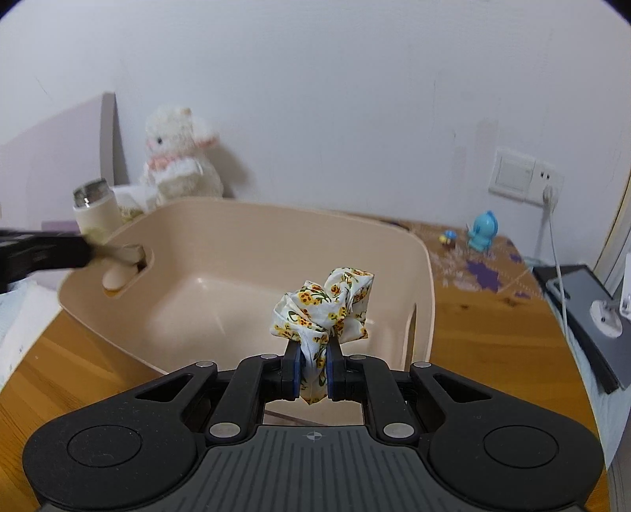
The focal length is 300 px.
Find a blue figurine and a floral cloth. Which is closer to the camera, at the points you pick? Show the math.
Blue figurine: pixel (485, 225), depth ≈ 43.0 cm
Floral cloth: pixel (312, 313), depth ≈ 13.3 cm
Comparison: 13.3 < 43.0
Answer: floral cloth
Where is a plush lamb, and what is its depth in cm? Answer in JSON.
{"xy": [178, 167], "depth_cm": 42.2}
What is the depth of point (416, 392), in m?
0.082
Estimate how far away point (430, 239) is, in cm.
48.1
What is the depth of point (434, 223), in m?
0.531
